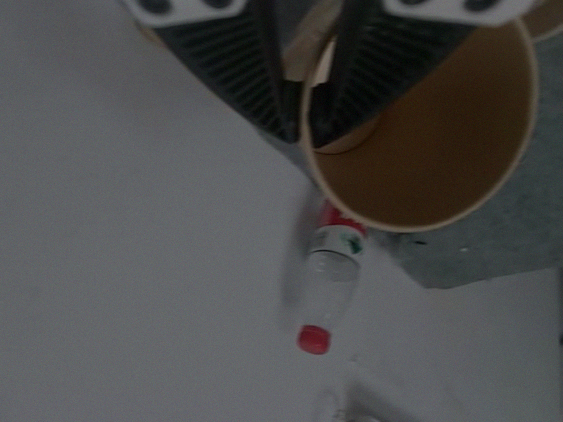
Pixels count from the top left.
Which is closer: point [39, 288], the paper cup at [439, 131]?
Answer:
the paper cup at [439, 131]
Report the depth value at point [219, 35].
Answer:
~8cm
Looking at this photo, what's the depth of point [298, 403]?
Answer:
~44cm
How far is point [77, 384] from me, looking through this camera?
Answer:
~32cm
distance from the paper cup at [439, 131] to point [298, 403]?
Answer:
~36cm
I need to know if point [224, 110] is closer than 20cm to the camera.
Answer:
no
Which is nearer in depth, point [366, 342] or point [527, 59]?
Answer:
point [527, 59]
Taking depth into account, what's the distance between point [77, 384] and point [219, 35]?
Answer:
~33cm
